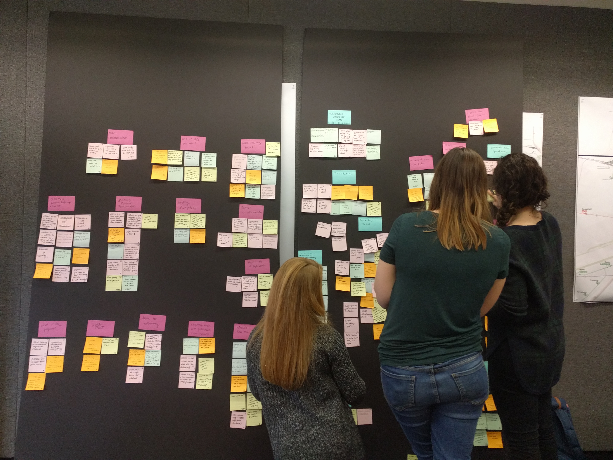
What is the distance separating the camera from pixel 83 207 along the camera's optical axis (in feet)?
6.57

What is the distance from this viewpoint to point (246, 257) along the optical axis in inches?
79.4

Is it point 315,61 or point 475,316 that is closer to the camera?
point 475,316

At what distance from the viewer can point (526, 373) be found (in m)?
1.29

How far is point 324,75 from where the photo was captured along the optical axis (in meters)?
2.07

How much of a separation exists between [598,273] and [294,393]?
214 cm

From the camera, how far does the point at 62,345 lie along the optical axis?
1954mm

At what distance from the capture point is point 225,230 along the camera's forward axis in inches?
79.4

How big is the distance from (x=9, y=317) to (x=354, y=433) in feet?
6.70

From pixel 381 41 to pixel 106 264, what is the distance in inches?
79.1

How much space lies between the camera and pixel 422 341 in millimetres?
1150

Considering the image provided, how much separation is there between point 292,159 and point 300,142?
110 millimetres

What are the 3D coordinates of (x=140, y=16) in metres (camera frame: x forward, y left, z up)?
(2.04, 0.94, 1.21)

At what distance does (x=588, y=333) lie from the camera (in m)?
2.23

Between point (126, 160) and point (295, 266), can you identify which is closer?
point (295, 266)

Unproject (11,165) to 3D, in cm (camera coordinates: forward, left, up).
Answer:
(208, 170, 37)

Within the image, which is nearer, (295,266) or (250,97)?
(295,266)

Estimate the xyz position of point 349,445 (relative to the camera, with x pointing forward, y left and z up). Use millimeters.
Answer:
(1201, -144, -718)

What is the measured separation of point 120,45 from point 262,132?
93 centimetres

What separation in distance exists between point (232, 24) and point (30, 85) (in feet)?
4.01

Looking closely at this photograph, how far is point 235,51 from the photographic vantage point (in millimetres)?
2061
